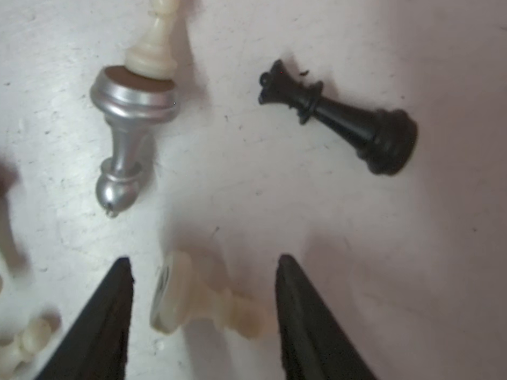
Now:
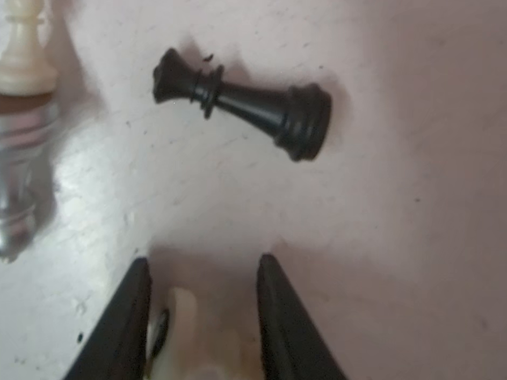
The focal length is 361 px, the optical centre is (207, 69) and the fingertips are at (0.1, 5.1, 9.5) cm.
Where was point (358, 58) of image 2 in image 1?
[437, 95]
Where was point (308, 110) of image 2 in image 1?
[397, 132]
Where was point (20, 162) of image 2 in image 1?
[144, 132]
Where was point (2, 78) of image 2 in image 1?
[138, 61]
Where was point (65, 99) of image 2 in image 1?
[180, 87]
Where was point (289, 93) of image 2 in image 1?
[379, 114]
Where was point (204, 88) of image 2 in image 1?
[306, 98]
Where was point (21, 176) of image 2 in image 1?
[140, 145]
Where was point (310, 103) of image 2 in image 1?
[399, 127]
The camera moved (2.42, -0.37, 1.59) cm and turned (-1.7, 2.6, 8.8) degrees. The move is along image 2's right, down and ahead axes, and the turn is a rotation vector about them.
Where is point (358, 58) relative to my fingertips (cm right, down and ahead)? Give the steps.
In image 1: (437, 95)
Lens distortion: small
Without the rotation = (437, 95) rotated by (1.7, -2.6, -8.8) degrees = (415, 50)
Shift in x = 415 - 358 = 57 px
Pixels from centre = 415 - 207 = 208 px
Depth = (focal length * move right - pixels from centre * move ahead) / shift = (361 * 2.42 - 208 * 1.59) / 57 = (873.62 - 330.72) / 57 = 542.9 / 57 = 9.5 cm
Right of the camera = (x - centre x) * depth / focal length = (358 - 207) * 9.5 / 361 = 4.0 cm
Down from the camera = (y - centre y) * depth / focal length = (58 - 69) * 9.5 / 361 = -0.3 cm
Offset = (right, down, depth) - fingertips = (4.0, -0.3, 9.5) - (0.1, 5.1, 9.5) = (3.9, -5.4, 0.0) cm
Is that point where the fingertips would close? no
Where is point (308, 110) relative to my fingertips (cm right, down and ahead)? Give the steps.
In image 1: (397, 132)
Lens distortion: small
Without the rotation = (397, 132) rotated by (1.7, -2.6, -8.8) degrees = (382, 92)
Shift in x = 382 - 308 = 74 px
Pixels from centre = 382 - 207 = 175 px
Depth = (focal length * move right - pixels from centre * move ahead) / shift = (361 * 2.42 - 175 * 1.59) / 74 = (873.62 - 278.25) / 74 = 595.37 / 74 = 8.0 cm
Right of the camera = (x - centre x) * depth / focal length = (308 - 207) * 8.0 / 361 = 2.2 cm
Down from the camera = (y - centre y) * depth / focal length = (110 - 69) * 8.0 / 361 = 0.9 cm
Offset = (right, down, depth) - fingertips = (2.2, 0.9, 8.0) - (0.1, 5.1, 9.5) = (2.1, -4.2, -1.5) cm
Is that point where the fingertips would close? no
